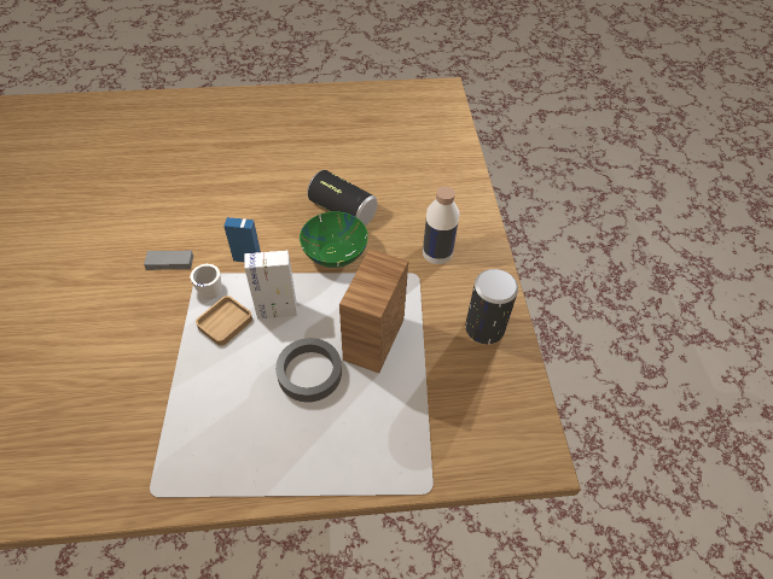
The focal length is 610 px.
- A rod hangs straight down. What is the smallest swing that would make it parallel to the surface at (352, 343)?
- 0°
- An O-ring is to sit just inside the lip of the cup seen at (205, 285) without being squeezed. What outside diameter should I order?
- 39 mm
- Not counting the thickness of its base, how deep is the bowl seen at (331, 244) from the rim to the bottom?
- 48 mm
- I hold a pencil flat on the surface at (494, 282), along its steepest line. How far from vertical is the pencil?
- 90°
